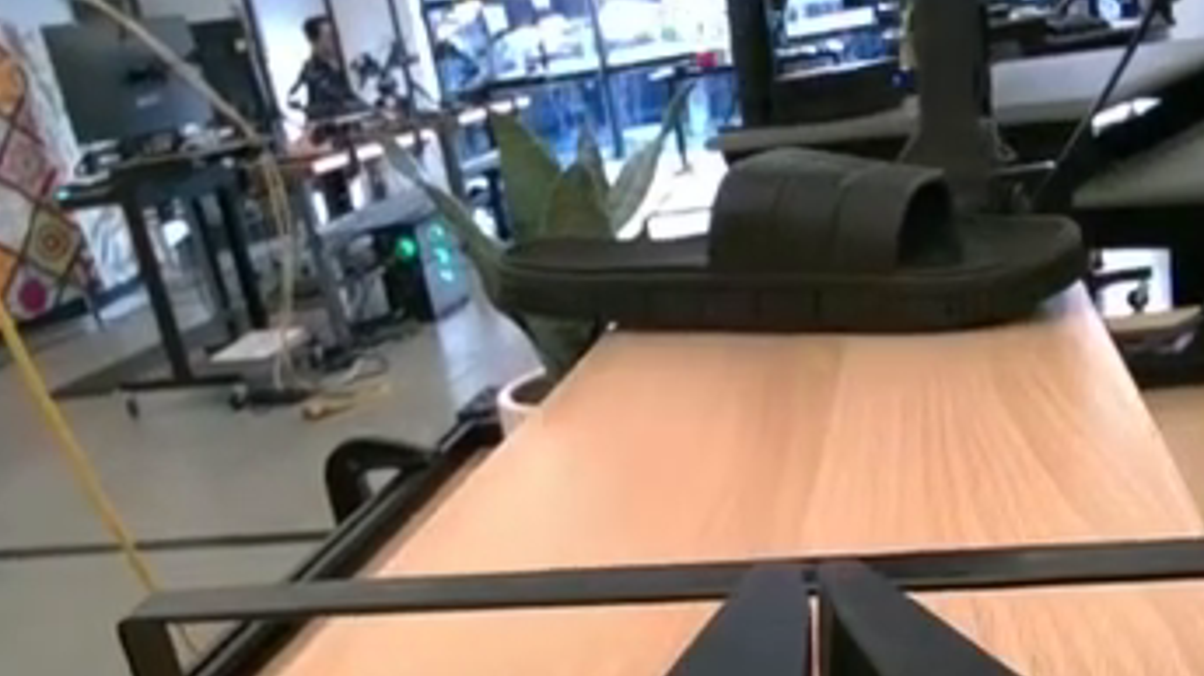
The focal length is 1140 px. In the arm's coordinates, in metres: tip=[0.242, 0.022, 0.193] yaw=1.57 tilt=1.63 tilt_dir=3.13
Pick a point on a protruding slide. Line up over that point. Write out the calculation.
Protruding slide: at (841, 250)
Where the gripper would land: below the picture
Gap right in the picture ≈ 0.039 m
Gap up in the picture ≈ 0.308 m
Picture right, in the arm's axes = (cos(yaw), sin(yaw)) = (cos(1.57), sin(1.57)) = (0.001, 1.000)
Picture up, in the arm's axes = (-sin(yaw), cos(yaw)) = (-1.000, 0.001)
Move = gap right × picture right + gap up × picture up = 0.039 × (0.001, 1.000) + 0.308 × (-1.000, 0.001) = (-0.308, 0.039) m
Goal = tip + move = (0.242, 0.022) + (-0.308, 0.039) = (-0.066, 0.061) m
Length of the move = √((-0.308)² + 0.039²) = 0.310 m
Lined up before the move (within 0.02 m)? 0.310 ≥ 0.02, so no
